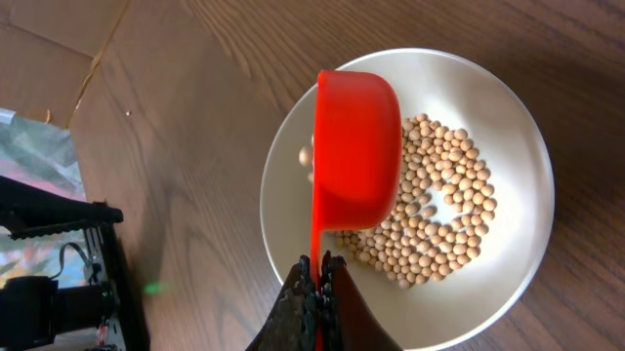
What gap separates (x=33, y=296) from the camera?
0.42m

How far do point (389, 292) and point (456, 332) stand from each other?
0.07m

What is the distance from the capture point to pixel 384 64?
0.643ft

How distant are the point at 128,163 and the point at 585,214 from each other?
2.101 feet

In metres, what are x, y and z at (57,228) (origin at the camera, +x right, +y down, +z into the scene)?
(-0.183, 0.040, 0.228)

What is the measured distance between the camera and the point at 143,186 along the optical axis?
0.54 meters

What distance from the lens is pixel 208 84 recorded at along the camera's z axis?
0.47 m

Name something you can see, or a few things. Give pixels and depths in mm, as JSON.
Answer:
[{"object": "white bowl", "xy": [528, 127], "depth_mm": 137}, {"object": "red scoop", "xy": [356, 146], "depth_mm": 92}]

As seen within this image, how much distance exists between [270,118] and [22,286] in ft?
1.31

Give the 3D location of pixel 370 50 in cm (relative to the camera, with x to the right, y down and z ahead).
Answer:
(6.0, -12.2, 31.3)

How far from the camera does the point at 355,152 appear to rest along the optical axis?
9.2 cm

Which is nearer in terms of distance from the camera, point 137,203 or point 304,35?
point 304,35

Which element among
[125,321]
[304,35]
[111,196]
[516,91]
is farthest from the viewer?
[111,196]

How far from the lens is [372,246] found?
0.23 m

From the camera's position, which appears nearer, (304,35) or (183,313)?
(304,35)

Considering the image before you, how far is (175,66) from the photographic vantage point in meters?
0.54

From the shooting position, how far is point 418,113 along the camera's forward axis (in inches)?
8.92

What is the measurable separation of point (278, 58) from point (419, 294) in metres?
0.31
